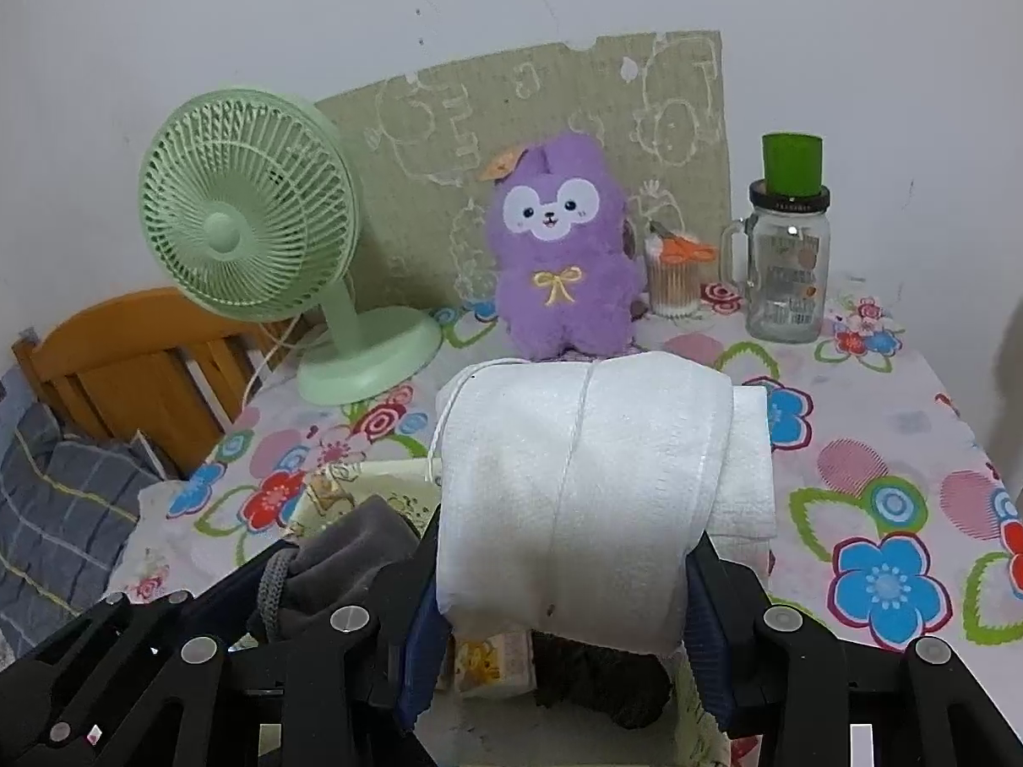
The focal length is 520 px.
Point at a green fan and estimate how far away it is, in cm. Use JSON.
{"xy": [253, 211], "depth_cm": 32.9}
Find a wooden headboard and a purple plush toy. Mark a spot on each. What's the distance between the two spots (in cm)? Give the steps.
Wooden headboard: pixel (144, 383), depth: about 72.1 cm
Purple plush toy: pixel (567, 287), depth: about 45.3 cm
Difference across the image: about 77.2 cm
Depth difference = 72.1 - 45.3 = 26.8 cm
Straight-line distance = sqrt(difference across the image^2 + depth difference^2) = sqrt(77.2^2 + 26.8^2) = 81.7 cm
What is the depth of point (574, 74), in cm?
45.7
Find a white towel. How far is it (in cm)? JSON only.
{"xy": [580, 478], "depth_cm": 10.2}
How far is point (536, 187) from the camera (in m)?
0.465
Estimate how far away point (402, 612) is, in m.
0.079
